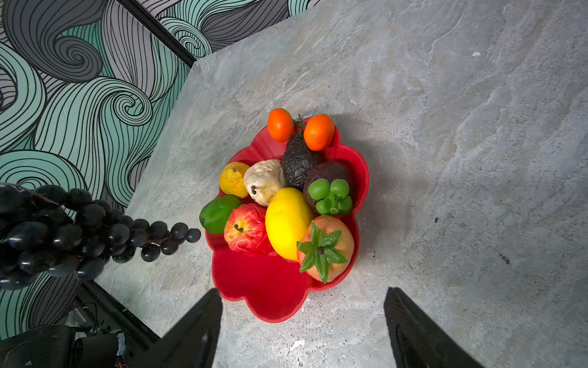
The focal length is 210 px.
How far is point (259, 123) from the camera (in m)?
0.446
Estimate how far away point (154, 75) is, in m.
0.710
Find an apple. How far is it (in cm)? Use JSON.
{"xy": [246, 234], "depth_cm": 26.7}
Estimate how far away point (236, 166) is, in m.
0.325
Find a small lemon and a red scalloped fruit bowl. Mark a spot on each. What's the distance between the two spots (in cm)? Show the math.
Small lemon: at (231, 184), depth ≈ 32.0 cm
Red scalloped fruit bowl: at (264, 279), depth ≈ 27.8 cm
Difference across the image ≈ 13.1 cm
Depth difference = 32.0 − 27.8 = 4.2 cm
Distance = √(difference across the image² + depth difference²) = √(13.1² + 4.2²) = 13.8 cm
